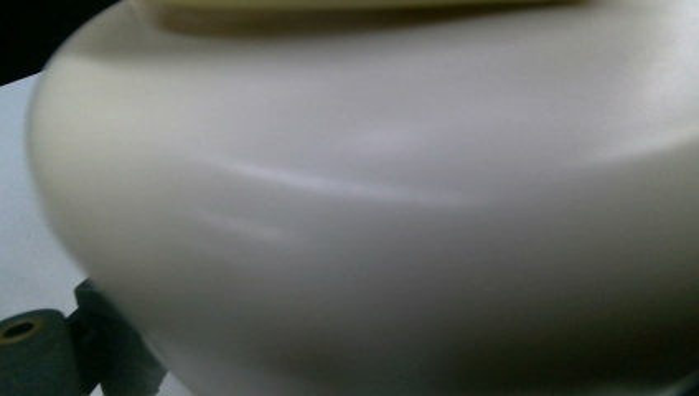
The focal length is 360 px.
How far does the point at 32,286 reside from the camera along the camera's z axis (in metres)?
0.155

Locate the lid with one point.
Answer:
(328, 10)
